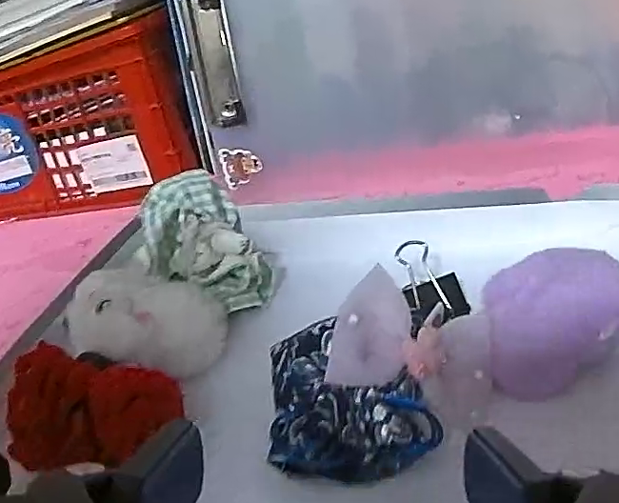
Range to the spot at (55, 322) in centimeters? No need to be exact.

Somewhere near 38 cm.

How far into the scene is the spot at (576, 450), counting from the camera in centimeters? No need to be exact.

I'd estimate 25 cm.

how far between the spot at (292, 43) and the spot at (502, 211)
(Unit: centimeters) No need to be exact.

20 cm or so.

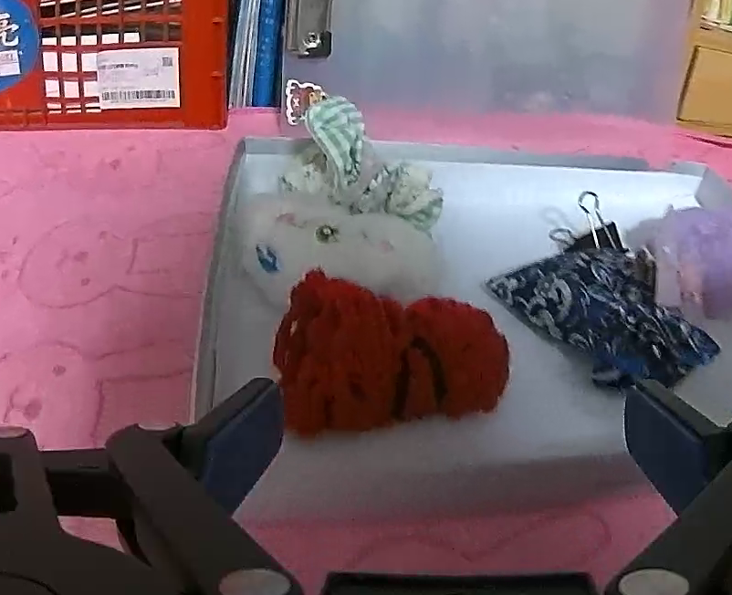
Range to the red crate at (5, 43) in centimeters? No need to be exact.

Somewhere near 41 cm.

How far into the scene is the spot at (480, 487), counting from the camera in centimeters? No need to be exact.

I'd estimate 22 cm.

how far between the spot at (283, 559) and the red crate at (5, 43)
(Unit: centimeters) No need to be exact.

40 cm or so.

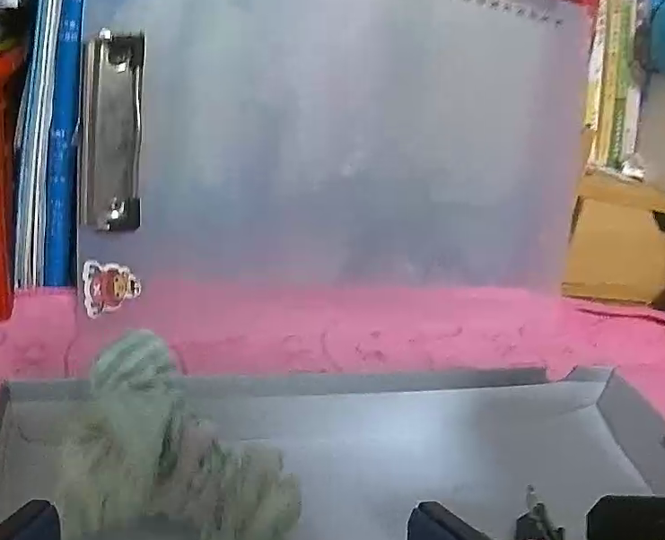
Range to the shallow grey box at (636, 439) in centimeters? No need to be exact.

Somewhere near 32 cm.

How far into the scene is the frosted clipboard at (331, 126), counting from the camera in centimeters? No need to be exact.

I'd estimate 38 cm.

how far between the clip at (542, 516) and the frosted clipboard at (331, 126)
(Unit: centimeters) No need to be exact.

24 cm or so.

